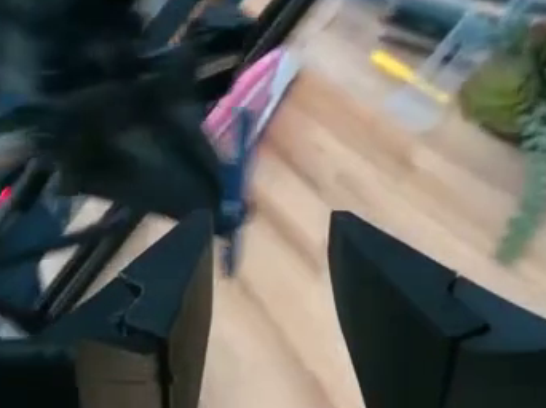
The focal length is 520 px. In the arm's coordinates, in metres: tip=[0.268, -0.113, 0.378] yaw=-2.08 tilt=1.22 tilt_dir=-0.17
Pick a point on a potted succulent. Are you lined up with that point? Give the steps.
Potted succulent: at (530, 93)
Going straight down, the gripper lands: right of the picture
Gap right in the picture ≈ 0.047 m (as if seen from straight overhead; perspective puts the point's pixel left of the landing spot)
Gap up in the picture ≈ 0.248 m
Picture right, in the arm's axes = (cos(yaw), sin(yaw)) = (cos(-2.08), sin(-2.08)) = (-0.487, -0.873)
Picture up, in the arm's axes = (-sin(yaw), cos(yaw)) = (0.873, -0.487)
Move = gap right × picture right + gap up × picture up = 0.047 × (-0.487, -0.873) + 0.248 × (0.873, -0.487) = (0.194, -0.162) m
New position = tip + move = (0.268, -0.113) + (0.194, -0.162) = (0.462, -0.275) m
Length of the move = √(0.194² + (-0.162)²) = 0.253 m
Lined up (within 0.02 m)? 0.253 ≥ 0.02, so no
